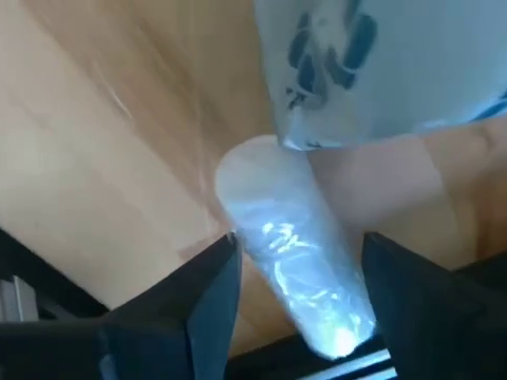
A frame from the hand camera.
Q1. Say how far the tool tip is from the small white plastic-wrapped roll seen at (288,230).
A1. Roughly 1.1 cm

